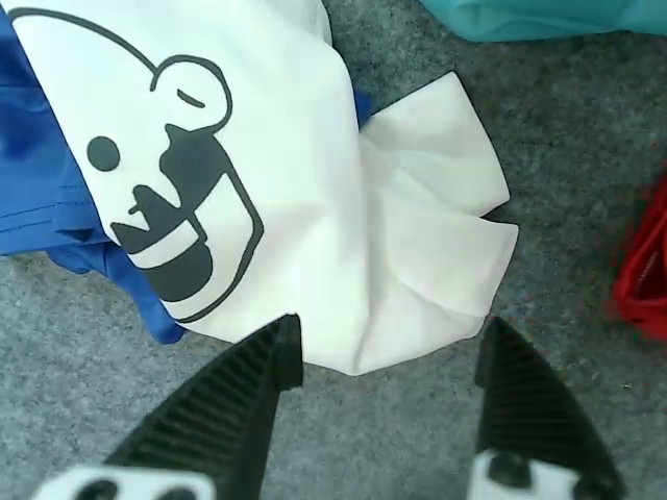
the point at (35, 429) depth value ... 25.7 cm.
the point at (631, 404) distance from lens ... 25.4 cm.
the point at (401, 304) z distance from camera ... 21.3 cm.
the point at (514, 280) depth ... 24.0 cm.
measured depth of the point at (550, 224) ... 23.4 cm.
